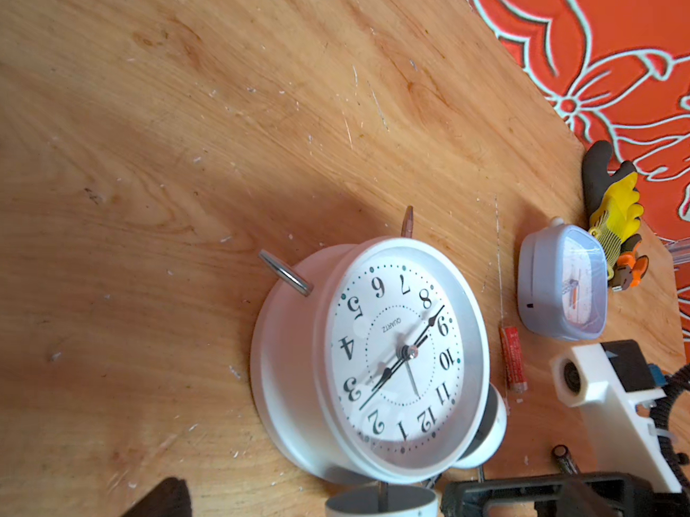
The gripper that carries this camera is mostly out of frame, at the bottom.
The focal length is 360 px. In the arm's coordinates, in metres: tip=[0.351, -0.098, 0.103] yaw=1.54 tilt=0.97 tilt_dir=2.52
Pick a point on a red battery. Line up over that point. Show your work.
Red battery: at (513, 360)
Going straight down, the gripper lands at: (262, 462)
Offset right in the picture ≈ 0.195 m
Offset up in the picture ≈ 0.056 m
Picture right, in the arm's axes = (cos(yaw), sin(yaw)) = (cos(1.54), sin(1.54)) = (0.031, 1.000)
Picture up, in the arm's axes = (-sin(yaw), cos(yaw)) = (-1.000, 0.031)
Move = offset right × picture right + offset up × picture up = 0.195 × (0.031, 1.000) + 0.056 × (-1.000, 0.031) = (-0.050, 0.197) m
Goal = tip + move = (0.351, -0.098) + (-0.050, 0.197) = (0.301, 0.099) m
Length of the move = √((-0.050)² + 0.197²) = 0.203 m
Lined up before moving (within 0.02 m)? 0.203 ≥ 0.02, so no
